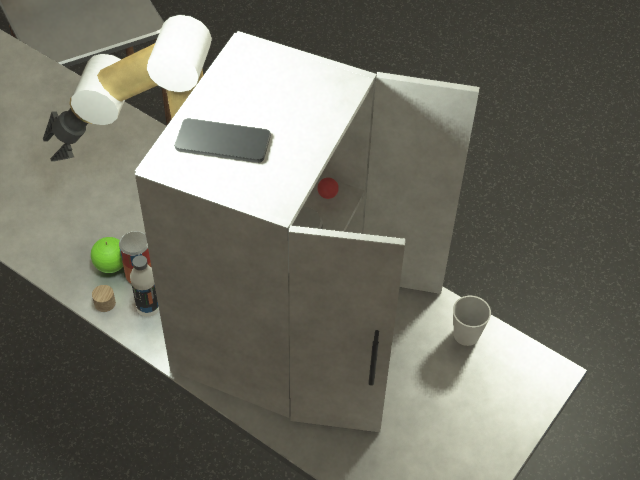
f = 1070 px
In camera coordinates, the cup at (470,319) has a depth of eight feet.
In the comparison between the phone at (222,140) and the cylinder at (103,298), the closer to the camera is the phone.
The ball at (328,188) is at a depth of seven feet.
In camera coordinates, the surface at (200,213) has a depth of six feet.
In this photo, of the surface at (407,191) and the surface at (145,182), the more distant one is the surface at (407,191).
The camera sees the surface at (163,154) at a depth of six feet.
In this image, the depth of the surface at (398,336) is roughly eight feet.
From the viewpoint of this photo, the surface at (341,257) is six feet away.
